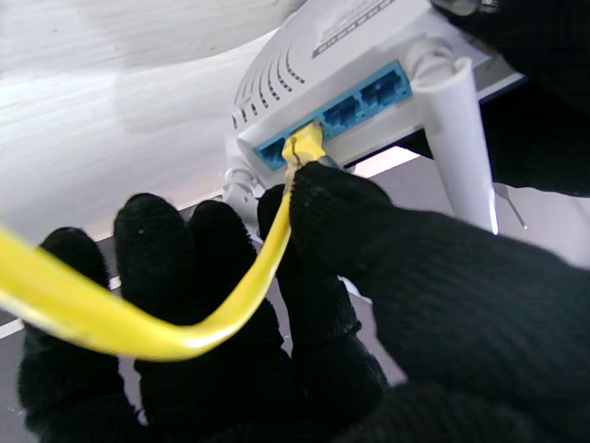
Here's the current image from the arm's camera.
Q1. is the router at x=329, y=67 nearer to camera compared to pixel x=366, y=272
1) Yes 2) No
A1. 2)

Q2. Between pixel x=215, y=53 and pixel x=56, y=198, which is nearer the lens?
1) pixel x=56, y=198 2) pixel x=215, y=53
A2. 2)

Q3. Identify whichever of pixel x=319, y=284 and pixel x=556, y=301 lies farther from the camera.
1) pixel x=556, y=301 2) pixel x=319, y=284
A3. 2)

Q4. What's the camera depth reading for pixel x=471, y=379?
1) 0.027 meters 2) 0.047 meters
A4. 2)

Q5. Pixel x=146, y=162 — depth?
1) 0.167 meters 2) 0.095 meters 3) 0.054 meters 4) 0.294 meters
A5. 4)

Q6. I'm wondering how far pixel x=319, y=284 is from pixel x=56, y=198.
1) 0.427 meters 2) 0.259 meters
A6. 2)

